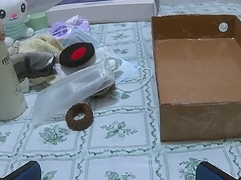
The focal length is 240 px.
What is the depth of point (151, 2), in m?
0.65
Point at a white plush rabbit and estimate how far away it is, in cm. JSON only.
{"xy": [10, 14], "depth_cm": 62.7}
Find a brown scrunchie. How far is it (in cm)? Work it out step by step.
Position in the image: (79, 116)
Edge pixels: (66, 121), (92, 113)
Size in the image = sqrt((92 - 66)^2 + (121 - 113)^2) = 27 px
Actual size: about 4.3 cm
Distance = focal length * actual size / size in the image = 240 * 4.3 / 27 = 38.2 cm
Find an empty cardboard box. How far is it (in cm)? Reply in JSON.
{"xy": [221, 74], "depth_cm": 42.3}
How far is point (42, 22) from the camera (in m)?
0.74
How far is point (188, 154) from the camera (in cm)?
29.5
